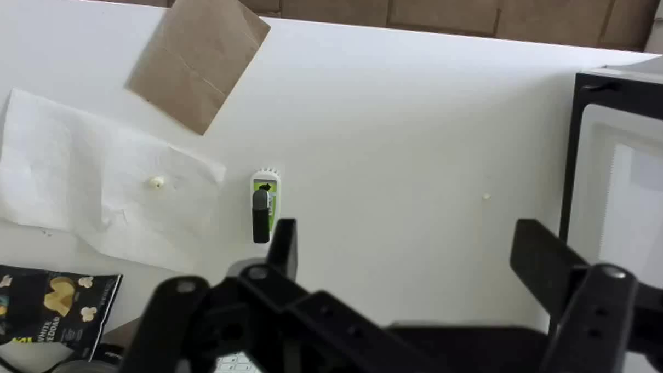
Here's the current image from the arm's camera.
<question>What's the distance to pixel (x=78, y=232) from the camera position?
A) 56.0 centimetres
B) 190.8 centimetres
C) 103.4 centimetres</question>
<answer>A)</answer>
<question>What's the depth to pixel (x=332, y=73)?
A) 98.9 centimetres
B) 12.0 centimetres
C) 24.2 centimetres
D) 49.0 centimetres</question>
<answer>D)</answer>
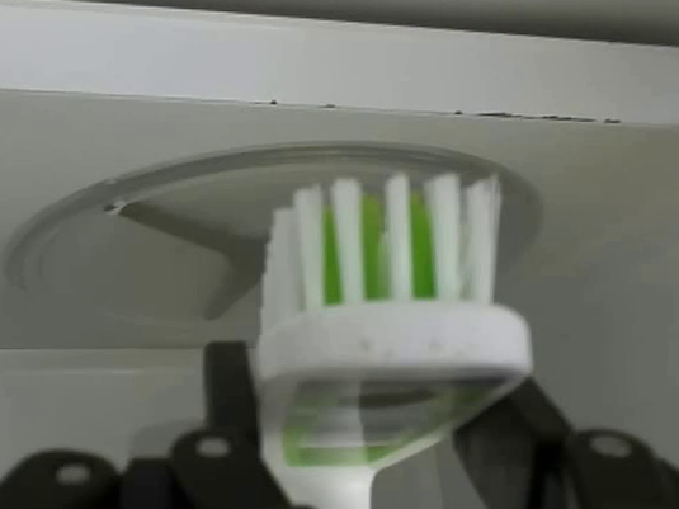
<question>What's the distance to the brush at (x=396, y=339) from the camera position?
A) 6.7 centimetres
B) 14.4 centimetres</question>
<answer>B)</answer>
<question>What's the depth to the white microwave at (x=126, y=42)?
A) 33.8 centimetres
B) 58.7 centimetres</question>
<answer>A)</answer>
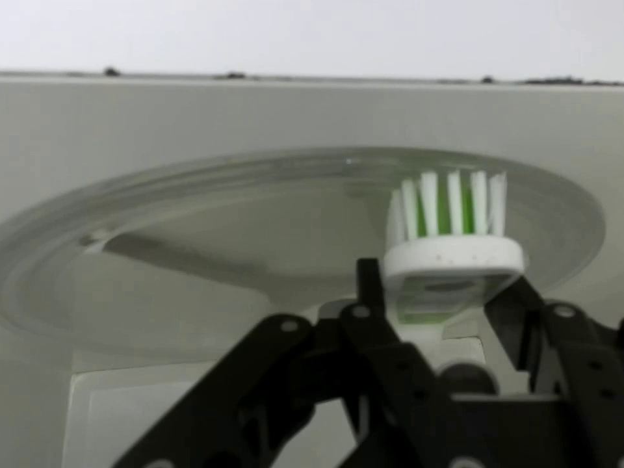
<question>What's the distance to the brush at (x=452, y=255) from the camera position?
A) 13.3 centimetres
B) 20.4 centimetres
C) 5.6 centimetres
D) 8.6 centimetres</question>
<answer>A)</answer>
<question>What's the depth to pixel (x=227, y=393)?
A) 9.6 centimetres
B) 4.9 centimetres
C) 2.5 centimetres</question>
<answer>A)</answer>
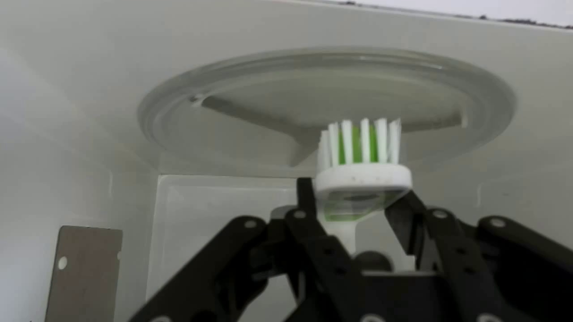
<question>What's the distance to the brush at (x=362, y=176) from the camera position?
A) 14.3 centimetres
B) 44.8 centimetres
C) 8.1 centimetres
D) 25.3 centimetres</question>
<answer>A)</answer>
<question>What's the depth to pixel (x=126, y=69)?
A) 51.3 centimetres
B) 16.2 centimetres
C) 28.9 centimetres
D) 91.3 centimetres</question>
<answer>B)</answer>
